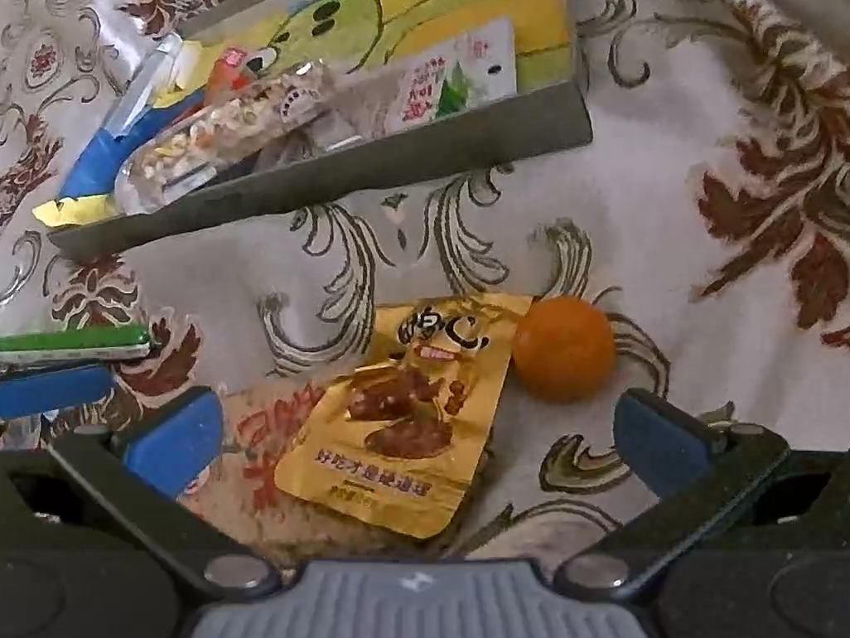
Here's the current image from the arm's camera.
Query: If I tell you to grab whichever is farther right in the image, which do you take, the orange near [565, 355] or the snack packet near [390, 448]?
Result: the orange
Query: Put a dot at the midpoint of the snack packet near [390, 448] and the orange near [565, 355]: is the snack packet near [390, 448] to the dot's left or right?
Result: left
